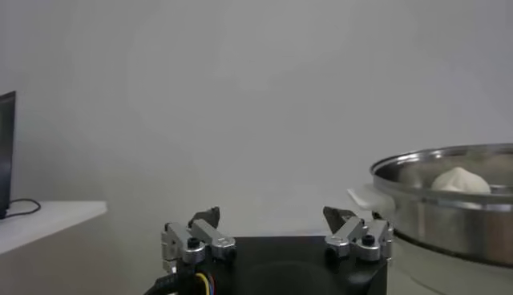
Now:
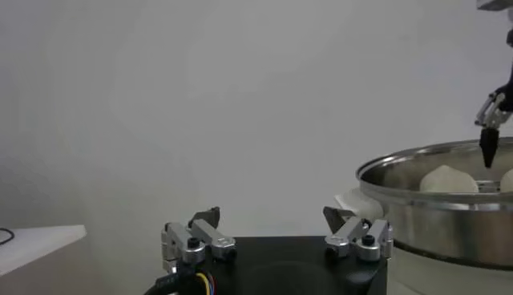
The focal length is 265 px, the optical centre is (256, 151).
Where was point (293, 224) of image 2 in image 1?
[302, 216]
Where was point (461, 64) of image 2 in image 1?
[484, 67]
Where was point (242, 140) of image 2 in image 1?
[257, 131]
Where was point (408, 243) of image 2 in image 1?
[418, 238]
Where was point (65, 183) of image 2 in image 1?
[85, 163]
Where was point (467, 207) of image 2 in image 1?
[479, 206]
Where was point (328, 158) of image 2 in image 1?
[341, 153]
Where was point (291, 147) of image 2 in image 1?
[305, 141]
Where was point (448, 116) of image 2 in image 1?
[465, 119]
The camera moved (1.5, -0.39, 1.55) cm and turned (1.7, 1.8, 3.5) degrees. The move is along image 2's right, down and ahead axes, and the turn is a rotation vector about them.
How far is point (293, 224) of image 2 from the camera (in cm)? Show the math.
Same point in image 1: (302, 216)
Lens distortion: small
Corrected for the turn = (302, 216) rotated by (-1.7, -1.8, -3.5) degrees = (298, 221)
Shift in x = 298 - 293 = 5 px, too small to triangulate
Depth by eye ≈ 70.6 cm
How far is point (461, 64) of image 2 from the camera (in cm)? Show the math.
Same point in image 1: (484, 67)
Lens distortion: small
Corrected for the turn = (484, 67) rotated by (-1.7, -1.8, -3.5) degrees = (463, 65)
Shift in x = 463 - 461 = 2 px, too small to triangulate
Depth by eye ≈ 63.0 cm
